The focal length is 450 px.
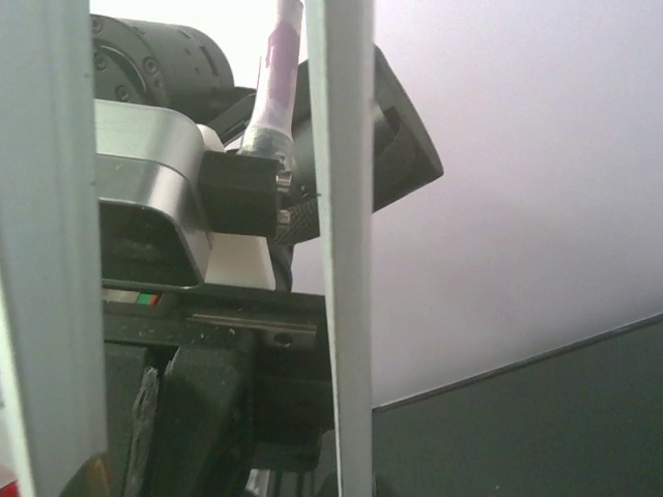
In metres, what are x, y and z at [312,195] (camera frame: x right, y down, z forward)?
(-0.007, -0.021, 0.177)

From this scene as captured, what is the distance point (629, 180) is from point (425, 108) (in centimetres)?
29.1

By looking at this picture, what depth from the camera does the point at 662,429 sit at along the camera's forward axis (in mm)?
420

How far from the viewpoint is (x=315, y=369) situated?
0.469 ft

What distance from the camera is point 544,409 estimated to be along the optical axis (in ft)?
1.63

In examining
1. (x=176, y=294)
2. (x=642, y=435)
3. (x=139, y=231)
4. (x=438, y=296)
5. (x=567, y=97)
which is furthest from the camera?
(x=438, y=296)

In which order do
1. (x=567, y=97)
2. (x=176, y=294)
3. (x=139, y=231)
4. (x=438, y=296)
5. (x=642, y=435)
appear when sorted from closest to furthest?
1. (x=139, y=231)
2. (x=176, y=294)
3. (x=642, y=435)
4. (x=567, y=97)
5. (x=438, y=296)

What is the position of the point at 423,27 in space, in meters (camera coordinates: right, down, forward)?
(0.107, -0.258, 0.517)

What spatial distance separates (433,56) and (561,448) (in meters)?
0.46

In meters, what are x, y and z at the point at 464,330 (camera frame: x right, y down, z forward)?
(0.194, 0.120, 0.644)

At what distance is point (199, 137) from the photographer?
9.5cm

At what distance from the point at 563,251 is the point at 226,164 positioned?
614 millimetres

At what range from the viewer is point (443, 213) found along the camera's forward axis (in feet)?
1.93

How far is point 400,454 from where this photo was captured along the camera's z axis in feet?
1.69

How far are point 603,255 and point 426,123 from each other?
0.31 m

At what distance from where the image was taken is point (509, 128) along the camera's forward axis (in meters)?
0.55

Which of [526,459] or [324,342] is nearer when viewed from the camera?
[324,342]

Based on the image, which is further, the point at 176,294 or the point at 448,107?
the point at 448,107

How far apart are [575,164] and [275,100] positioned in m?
0.57

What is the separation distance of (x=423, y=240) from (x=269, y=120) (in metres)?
0.51

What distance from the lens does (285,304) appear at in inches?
5.46

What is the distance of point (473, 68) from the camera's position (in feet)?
1.74

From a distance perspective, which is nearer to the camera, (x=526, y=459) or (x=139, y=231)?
(x=139, y=231)
